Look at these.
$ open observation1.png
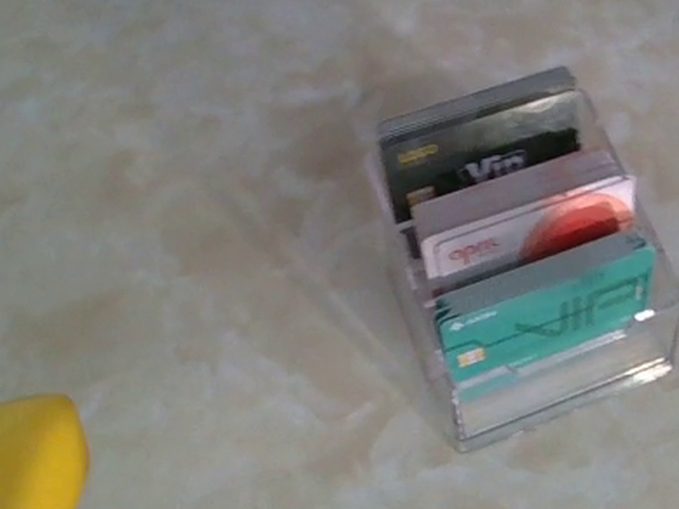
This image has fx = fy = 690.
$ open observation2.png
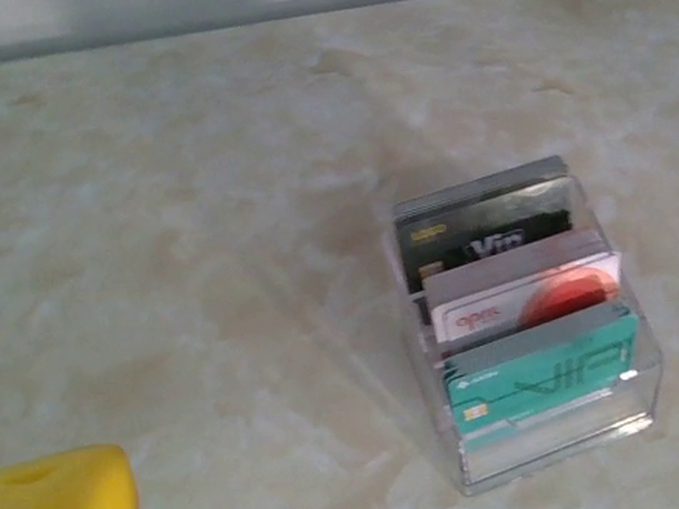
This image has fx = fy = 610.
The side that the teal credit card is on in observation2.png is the right.
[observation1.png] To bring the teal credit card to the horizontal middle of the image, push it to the left.
